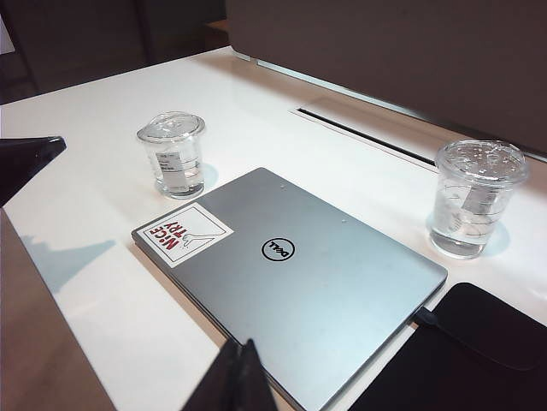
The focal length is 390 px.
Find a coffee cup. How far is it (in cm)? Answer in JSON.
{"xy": [175, 154], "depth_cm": 53.9}
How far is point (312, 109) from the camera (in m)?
0.849
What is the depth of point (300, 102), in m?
0.882
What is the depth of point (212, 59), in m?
1.155
